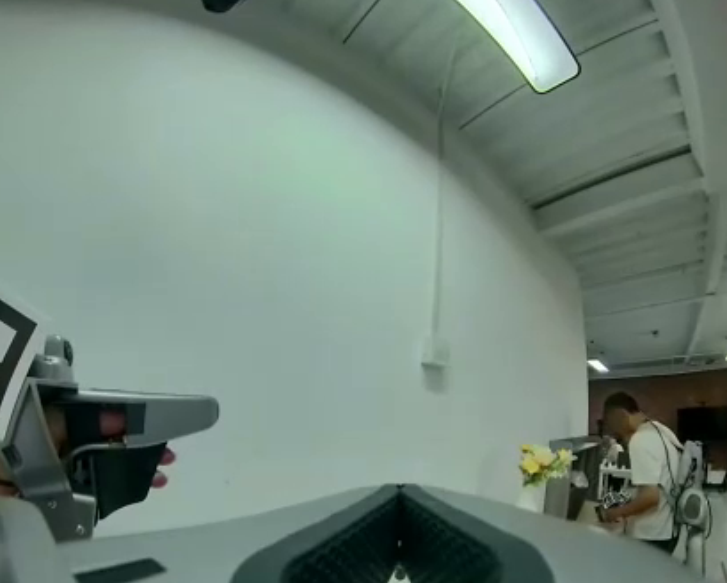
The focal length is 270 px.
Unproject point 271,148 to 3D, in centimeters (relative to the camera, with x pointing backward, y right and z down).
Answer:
(-68.2, -24.2, -37.7)

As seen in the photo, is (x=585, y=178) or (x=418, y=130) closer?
(x=418, y=130)

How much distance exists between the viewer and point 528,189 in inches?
61.21

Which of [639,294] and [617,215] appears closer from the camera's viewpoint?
[617,215]

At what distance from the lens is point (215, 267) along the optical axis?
0.53 m

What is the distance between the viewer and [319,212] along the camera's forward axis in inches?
27.77

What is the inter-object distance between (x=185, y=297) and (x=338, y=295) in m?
0.33

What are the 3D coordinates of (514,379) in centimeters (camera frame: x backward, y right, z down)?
(-101.5, 66.0, 36.8)

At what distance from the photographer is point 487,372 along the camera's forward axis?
91.5 centimetres

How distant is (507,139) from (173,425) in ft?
5.68

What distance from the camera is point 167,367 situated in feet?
1.41

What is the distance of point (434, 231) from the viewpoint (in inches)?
37.31

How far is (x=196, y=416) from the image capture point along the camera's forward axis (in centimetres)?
13.9

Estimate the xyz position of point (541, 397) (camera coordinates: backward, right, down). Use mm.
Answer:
(-1136, 923, 521)

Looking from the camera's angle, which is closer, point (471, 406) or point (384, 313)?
point (384, 313)

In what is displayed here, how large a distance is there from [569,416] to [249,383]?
6.319 ft

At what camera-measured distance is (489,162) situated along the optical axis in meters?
1.45

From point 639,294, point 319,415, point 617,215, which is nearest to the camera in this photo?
point 319,415

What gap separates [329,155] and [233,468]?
0.82m

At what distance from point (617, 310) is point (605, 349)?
1.94m

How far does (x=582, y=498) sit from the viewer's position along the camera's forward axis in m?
1.08

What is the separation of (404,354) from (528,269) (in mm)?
1095

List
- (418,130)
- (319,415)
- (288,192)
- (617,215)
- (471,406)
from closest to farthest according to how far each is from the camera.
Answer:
1. (319,415)
2. (288,192)
3. (471,406)
4. (418,130)
5. (617,215)
